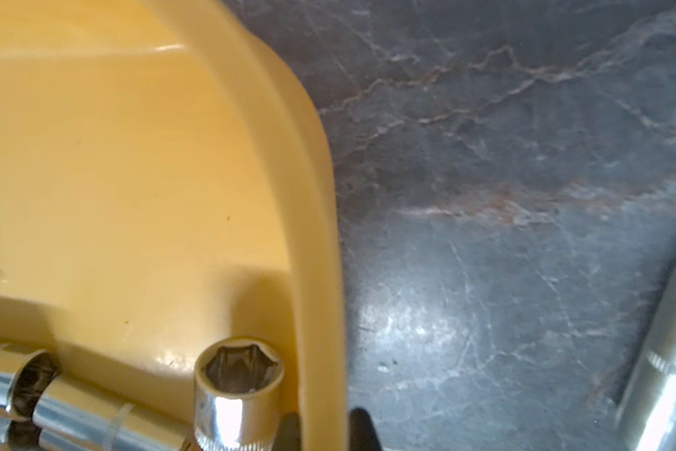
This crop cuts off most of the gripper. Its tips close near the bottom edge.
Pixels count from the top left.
Moving straight along its axis, the tool tip reaches the level of the upright socket near (238,408) after 16 mm.
To bring the tool in line with the upright socket near (238,408), nudge it left.
